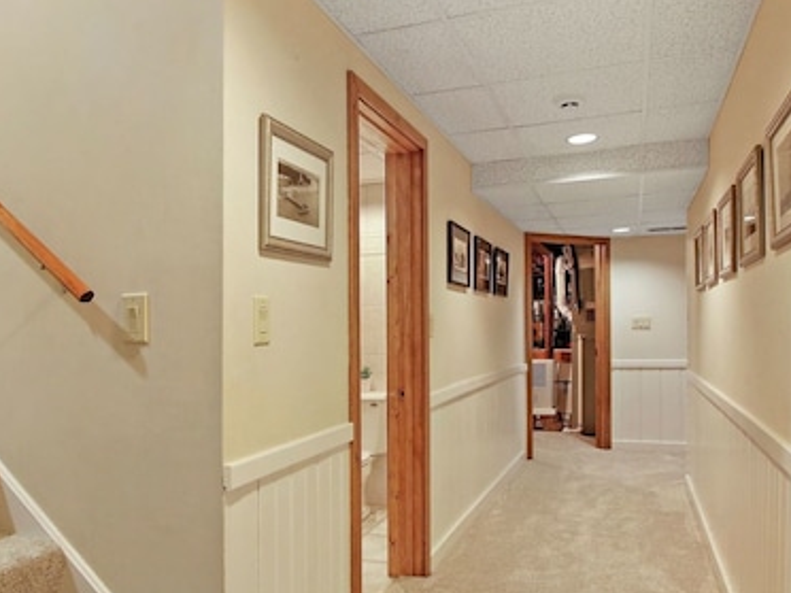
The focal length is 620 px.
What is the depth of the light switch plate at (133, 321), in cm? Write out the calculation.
Endpoints: (134, 292), (136, 344)
Physical size ≈ 13.8 cm
Apparent size = √((136 − 134)² + (344 − 292)²) = 52 px
Distance = focal length × physical size ÷ apparent size = 620 × 13.8 ÷ 52 = 164.5 cm
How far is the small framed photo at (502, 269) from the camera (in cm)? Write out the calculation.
Endpoints: (501, 248), (500, 296)
Physical size ≈ 37.0 cm
Apparent size = √((501 − 500)² + (296 − 248)²) = 48 px
Distance = focal length × physical size ÷ apparent size = 620 × 37.0 ÷ 48 = 477.9 cm
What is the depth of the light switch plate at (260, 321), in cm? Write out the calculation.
Endpoints: (261, 296), (261, 347)
Physical size ≈ 14.1 cm
Apparent size = 347 − 296 = 51 px
Distance = focal length × physical size ÷ apparent size = 620 × 14.1 ÷ 51 = 171.4 cm
